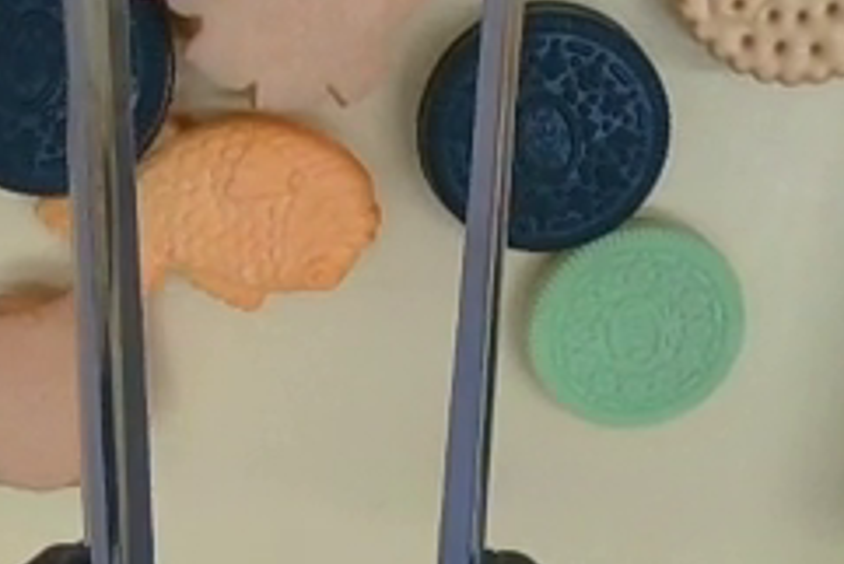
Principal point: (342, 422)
Measured from the camera, what are the coordinates of the green cookie along x right, y down, z forward? Please use cm. Answer: (5.9, -2.2, 27.5)
